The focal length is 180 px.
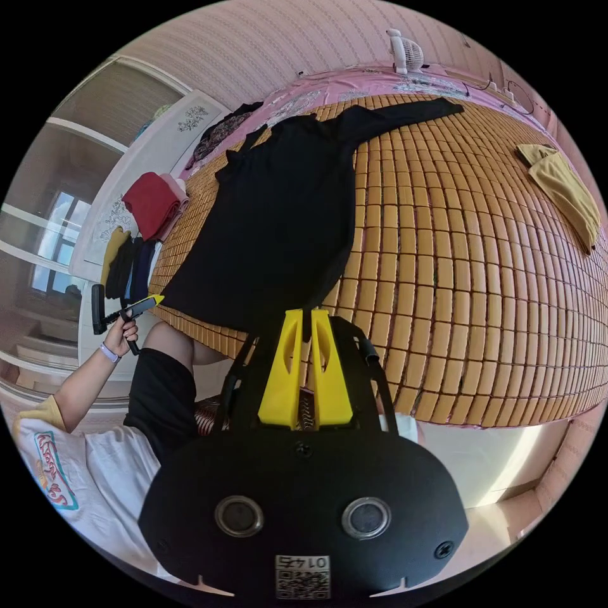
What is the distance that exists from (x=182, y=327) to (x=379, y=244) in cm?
48.4

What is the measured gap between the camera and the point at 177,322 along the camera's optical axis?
424mm

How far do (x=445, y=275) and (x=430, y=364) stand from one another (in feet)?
0.333

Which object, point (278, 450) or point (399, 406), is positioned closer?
point (278, 450)

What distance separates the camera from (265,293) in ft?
0.886

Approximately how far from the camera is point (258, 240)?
301 mm

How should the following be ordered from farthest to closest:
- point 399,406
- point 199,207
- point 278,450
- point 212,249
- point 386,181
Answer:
point 199,207 > point 212,249 > point 386,181 > point 399,406 > point 278,450

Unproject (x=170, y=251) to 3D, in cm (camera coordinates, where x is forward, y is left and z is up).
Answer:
(57.9, 54.9, 23.5)

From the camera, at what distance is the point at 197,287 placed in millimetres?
363

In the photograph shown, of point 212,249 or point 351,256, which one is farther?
point 212,249

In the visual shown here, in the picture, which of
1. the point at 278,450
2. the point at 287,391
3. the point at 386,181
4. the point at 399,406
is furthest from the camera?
the point at 386,181

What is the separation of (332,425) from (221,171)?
2.325ft

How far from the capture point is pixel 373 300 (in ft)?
0.664

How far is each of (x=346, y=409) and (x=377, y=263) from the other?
0.630 ft

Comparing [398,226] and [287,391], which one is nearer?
[287,391]

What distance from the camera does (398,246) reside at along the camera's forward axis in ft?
0.651

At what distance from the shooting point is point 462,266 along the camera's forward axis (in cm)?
15.3

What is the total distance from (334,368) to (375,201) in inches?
9.92

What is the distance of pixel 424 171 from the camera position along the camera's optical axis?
190mm

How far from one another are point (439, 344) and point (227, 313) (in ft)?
1.055

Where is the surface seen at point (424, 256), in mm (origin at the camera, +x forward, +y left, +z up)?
(180, -144, 63)

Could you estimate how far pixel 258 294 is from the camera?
0.277 meters

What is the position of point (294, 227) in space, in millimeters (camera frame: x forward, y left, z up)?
(270, 16, 132)
